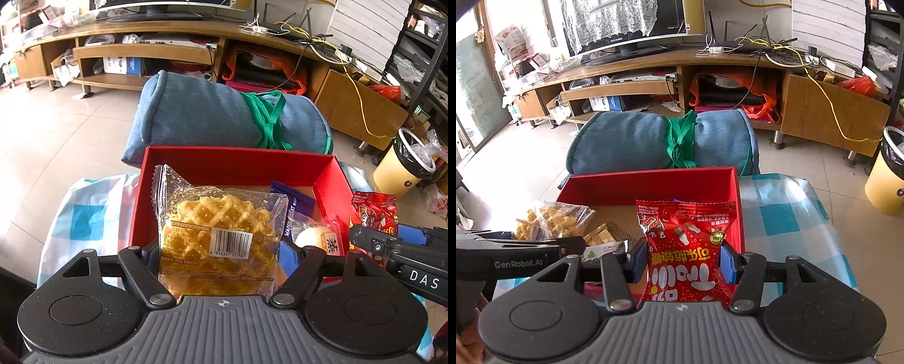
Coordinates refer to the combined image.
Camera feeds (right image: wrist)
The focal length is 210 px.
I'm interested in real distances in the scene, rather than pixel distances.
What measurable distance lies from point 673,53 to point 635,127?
58.1cm

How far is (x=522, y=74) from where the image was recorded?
1.108 metres

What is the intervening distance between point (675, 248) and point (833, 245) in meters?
0.251

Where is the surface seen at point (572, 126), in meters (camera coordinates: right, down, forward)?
(-0.741, -0.463, 1.231)

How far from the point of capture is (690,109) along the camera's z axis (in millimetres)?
816

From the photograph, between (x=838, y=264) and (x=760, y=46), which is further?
(x=760, y=46)

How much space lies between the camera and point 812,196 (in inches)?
11.87

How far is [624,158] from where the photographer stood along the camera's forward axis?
339 millimetres

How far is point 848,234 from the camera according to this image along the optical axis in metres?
0.530

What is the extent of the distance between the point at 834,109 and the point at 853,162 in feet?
1.155

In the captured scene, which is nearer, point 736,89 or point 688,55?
point 688,55

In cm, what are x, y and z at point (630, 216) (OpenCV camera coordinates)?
(-8.4, 3.6, 33.7)

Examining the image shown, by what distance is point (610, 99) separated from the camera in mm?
937

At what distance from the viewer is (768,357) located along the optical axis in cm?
3.4

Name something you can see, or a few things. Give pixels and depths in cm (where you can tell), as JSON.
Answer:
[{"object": "green-and-white packet", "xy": [605, 249]}, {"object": "blue-and-white checked cloth", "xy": [787, 213], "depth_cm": 29.6}, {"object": "red candy bag", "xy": [686, 247], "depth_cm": 12.9}, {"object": "waffle packet", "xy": [554, 218], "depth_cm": 17.4}]

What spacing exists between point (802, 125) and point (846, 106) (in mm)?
189

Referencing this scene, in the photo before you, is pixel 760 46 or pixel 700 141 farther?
pixel 760 46

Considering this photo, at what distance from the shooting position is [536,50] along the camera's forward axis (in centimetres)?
107.2
